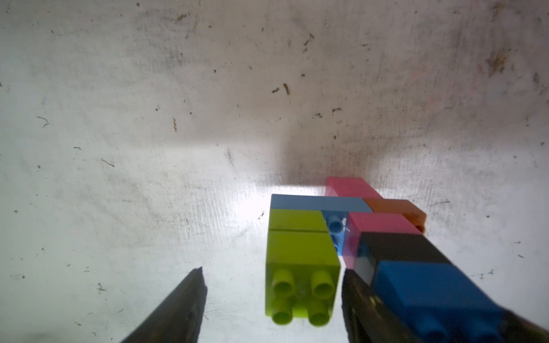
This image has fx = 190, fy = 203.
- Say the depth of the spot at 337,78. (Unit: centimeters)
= 14.6
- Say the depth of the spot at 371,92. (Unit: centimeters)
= 14.8
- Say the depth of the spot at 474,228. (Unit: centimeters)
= 18.0
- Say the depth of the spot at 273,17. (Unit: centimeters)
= 13.7
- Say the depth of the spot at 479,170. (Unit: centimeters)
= 16.3
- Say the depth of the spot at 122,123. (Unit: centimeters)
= 16.4
